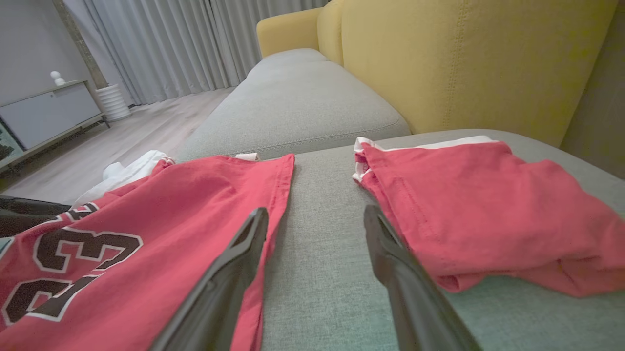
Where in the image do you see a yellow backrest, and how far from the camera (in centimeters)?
(464, 64), 41.4 centimeters

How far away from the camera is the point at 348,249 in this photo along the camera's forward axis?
0.185 m

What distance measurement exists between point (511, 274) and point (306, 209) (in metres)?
0.158

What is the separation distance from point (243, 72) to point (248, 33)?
0.460 meters

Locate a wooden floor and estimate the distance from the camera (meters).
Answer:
(122, 141), 1.940 meters

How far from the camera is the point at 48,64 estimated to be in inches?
85.45

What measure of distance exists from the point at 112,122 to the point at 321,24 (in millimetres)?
2519

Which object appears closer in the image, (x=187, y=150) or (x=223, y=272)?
(x=223, y=272)

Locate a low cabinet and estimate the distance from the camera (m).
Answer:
[43, 112], 1.785 m

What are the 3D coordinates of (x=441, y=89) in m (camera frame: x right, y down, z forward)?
(0.249, -0.206, 0.461)

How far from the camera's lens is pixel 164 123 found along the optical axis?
220.0cm

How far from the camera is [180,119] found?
219.8cm

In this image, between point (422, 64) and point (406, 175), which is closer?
point (406, 175)

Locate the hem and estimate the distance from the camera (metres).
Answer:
[274,204], 0.228 metres

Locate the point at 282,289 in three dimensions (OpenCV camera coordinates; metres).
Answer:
(-0.021, 0.065, 0.165)

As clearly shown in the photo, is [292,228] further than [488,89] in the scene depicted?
No

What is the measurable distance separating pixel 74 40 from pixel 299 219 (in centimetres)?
353.7

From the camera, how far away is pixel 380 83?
750 mm

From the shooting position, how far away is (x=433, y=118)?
0.499 m

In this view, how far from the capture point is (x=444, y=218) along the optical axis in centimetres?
15.0

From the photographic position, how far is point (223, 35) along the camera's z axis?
297.2 centimetres
